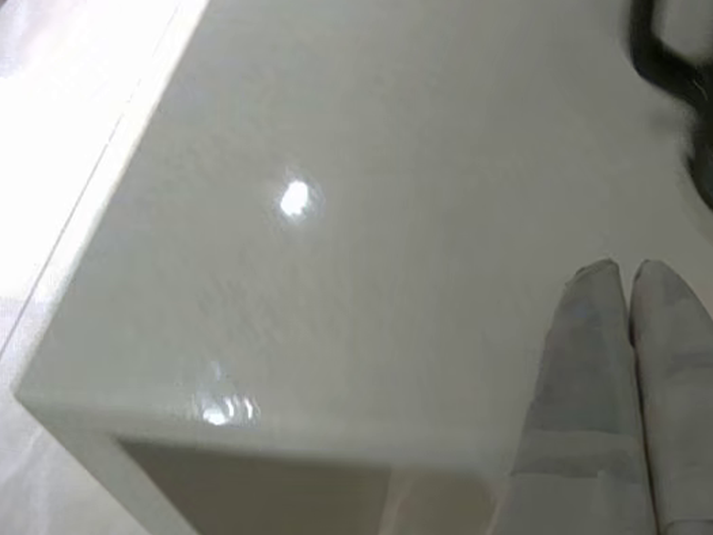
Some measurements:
Input: If I'm looking through this camera, how far away is the point at (269, 208)?
Output: Roughly 606 mm.
Input: What is the distance between the camera and the point at (228, 314)?
Output: Roughly 557 mm.
Input: How far are the point at (269, 208) and the point at (395, 209) from each other?
Output: Roughly 83 mm.
Input: Please tell me the depth of the point at (624, 118) as seen from the camera.
Output: Roughly 618 mm.
Input: How far into the scene is the point at (395, 209), counting from the camera?
Output: Roughly 590 mm.
Input: the depth at the point at (554, 209)?
Output: Roughly 573 mm.
Input: Estimate how far the point at (300, 213) lies from the point at (580, 207) in the physical scene.
Output: Roughly 184 mm.
